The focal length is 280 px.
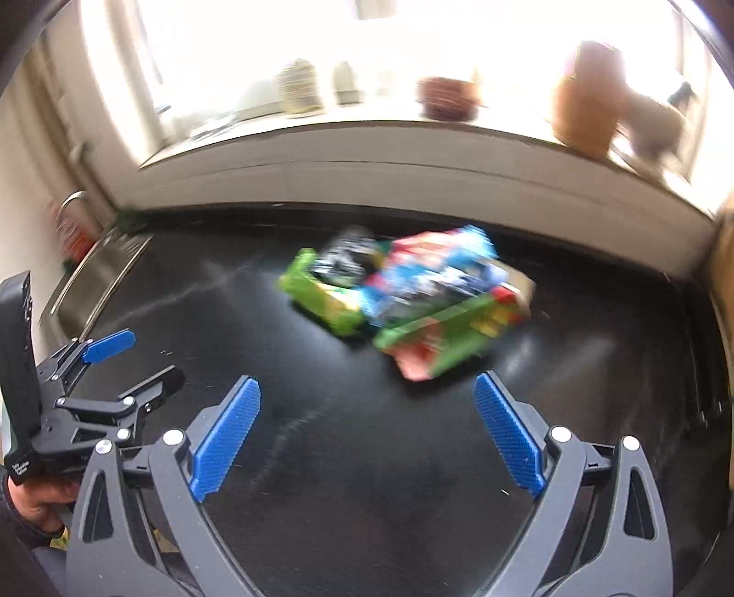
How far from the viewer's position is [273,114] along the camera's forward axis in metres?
0.375

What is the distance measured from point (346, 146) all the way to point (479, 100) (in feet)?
0.570

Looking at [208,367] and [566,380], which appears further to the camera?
[208,367]

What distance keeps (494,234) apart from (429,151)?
134 mm

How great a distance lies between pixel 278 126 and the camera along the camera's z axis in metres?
0.325

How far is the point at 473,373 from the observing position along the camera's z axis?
266 millimetres

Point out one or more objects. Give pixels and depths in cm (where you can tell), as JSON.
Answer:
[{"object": "steel sink", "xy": [97, 285]}, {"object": "bowl", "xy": [450, 99], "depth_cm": 23.7}, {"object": "brown pot", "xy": [587, 110]}]

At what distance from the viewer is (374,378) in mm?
280

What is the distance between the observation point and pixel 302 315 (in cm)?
33.9

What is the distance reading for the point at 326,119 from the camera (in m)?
0.302

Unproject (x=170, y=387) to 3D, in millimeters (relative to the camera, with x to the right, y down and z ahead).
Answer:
(-132, 58, 148)

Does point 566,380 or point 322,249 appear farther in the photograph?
point 322,249

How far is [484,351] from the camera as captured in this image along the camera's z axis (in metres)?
0.278

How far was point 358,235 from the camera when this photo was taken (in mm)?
400

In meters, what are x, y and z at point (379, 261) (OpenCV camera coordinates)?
(0.013, -0.047, 0.339)

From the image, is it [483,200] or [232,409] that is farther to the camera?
[483,200]

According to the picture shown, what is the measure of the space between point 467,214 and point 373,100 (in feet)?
0.632

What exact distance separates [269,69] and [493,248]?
0.427 meters
